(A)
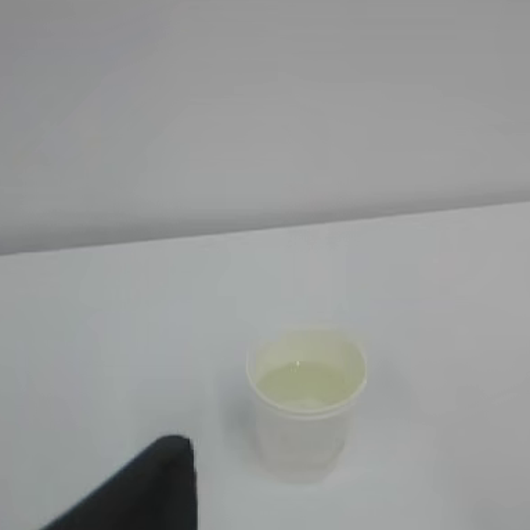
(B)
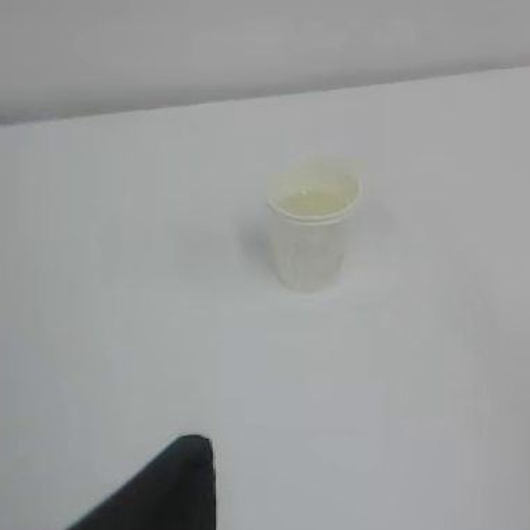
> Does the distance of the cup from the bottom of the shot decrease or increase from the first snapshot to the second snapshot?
increase
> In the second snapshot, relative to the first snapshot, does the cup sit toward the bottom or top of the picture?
top
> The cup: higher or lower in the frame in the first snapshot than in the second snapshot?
lower
